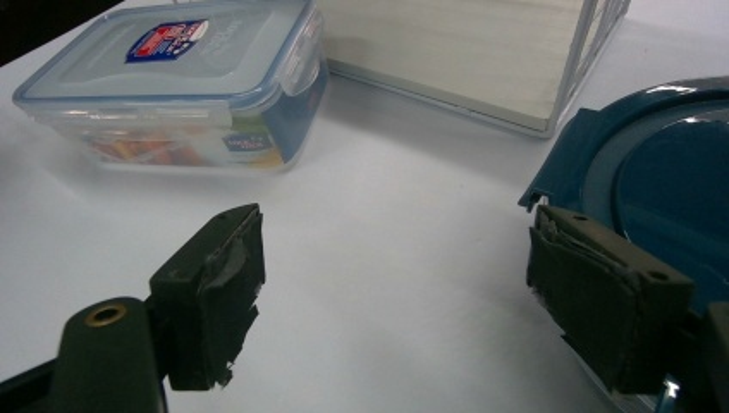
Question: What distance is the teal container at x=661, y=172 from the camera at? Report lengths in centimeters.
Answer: 13.5 centimeters

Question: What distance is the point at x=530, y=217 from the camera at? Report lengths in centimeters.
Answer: 20.6 centimeters

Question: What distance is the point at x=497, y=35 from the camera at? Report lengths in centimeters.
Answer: 28.8 centimeters

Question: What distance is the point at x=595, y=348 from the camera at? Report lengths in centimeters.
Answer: 7.3 centimeters

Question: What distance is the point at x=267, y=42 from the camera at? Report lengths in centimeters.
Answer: 23.1 centimeters

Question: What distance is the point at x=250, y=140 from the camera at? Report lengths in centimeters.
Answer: 23.1 centimeters

